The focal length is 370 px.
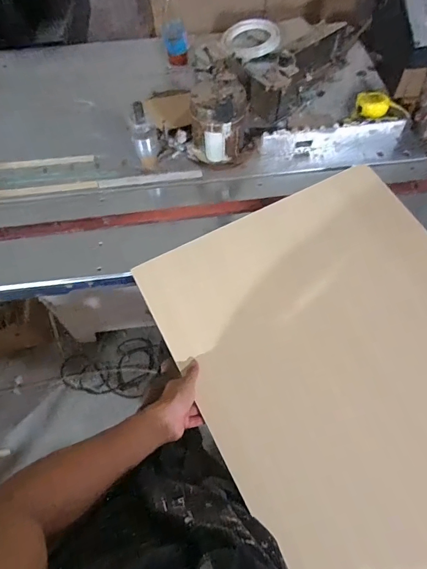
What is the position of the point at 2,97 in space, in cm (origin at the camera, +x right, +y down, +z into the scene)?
(-57.5, -50.9, 100.9)

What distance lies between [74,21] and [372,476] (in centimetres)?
249.7

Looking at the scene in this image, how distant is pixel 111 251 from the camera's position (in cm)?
112.5

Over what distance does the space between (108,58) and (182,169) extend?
48.5cm

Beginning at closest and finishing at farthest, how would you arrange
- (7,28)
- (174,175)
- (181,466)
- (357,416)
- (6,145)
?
(181,466) → (357,416) → (174,175) → (6,145) → (7,28)

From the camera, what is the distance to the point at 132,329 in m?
1.541

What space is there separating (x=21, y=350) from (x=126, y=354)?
0.389 m

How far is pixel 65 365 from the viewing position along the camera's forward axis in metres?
1.417

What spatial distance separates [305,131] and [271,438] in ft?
2.117

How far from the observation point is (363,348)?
647 millimetres

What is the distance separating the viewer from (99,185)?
2.773 feet

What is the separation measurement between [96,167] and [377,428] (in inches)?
31.40

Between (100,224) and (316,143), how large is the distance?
515 millimetres

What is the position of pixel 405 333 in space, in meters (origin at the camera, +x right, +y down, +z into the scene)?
(0.344, 0.087, 0.663)

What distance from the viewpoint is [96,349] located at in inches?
58.23

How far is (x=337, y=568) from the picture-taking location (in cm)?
53.3

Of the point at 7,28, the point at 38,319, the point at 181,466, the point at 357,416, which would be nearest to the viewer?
the point at 181,466

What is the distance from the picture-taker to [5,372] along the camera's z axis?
1.379 metres

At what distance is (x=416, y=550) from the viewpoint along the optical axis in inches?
20.72

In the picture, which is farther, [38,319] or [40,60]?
[38,319]

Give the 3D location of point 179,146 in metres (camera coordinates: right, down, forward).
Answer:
(-0.079, -0.315, 0.847)

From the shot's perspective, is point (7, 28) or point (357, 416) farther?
point (7, 28)
